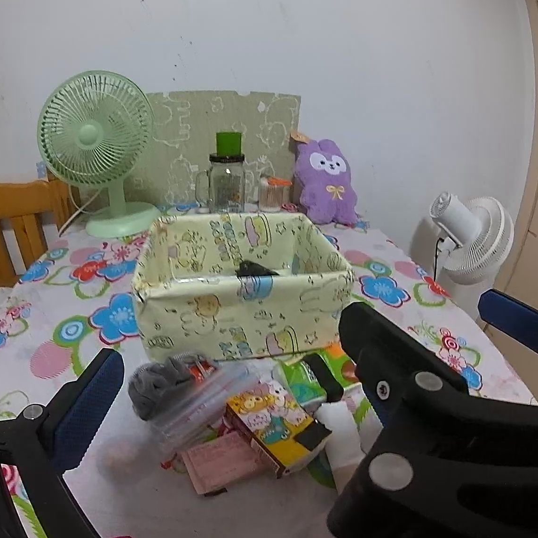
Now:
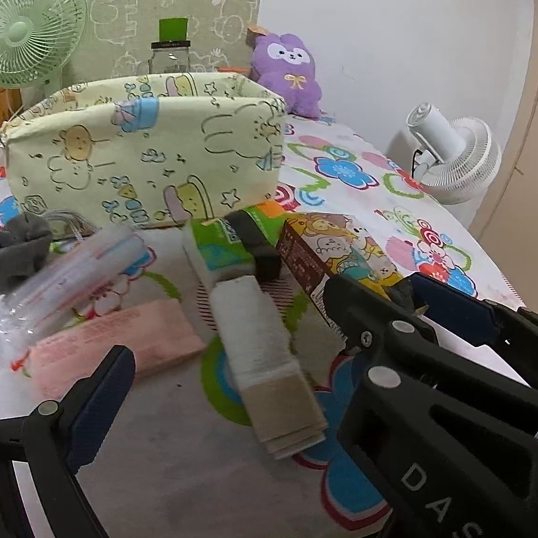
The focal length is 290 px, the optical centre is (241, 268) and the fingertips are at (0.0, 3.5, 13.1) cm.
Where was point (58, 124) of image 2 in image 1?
[195, 292]
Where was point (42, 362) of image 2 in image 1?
[196, 463]
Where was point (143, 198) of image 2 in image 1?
[250, 341]
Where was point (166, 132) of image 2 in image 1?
[274, 300]
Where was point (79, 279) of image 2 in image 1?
[214, 405]
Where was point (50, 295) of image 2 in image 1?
[194, 417]
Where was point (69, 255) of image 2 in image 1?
[204, 387]
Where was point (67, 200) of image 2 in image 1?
[192, 341]
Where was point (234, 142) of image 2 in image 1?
[319, 303]
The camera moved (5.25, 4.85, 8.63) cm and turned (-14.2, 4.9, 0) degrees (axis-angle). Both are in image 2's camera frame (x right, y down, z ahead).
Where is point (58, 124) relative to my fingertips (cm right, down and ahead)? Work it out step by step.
In image 1: (195, 292)
Lens distortion: too large to triangulate
Depth by eye ≈ 12.9 cm
Right of the camera ≈ -10.7 cm
Down from the camera ≈ -8.4 cm
From the fingertips = (right, down, depth) − fingertips = (-10.7, -8.4, 12.9) − (0.0, 3.5, 13.1) = (-10.7, -11.9, -0.2) cm
Between the fingers? no
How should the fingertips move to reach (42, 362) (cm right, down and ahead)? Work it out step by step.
In image 1: (196, 463)
Lens distortion: too large to triangulate
Depth by eye ≈ 11.8 cm
Right of the camera ≈ -10.2 cm
Down from the camera ≈ 4.8 cm
From the fingertips = (right, down, depth) − fingertips = (-10.2, 4.8, 11.8) − (0.0, 3.5, 13.1) = (-10.2, 1.3, -1.3) cm
Between the fingers? no
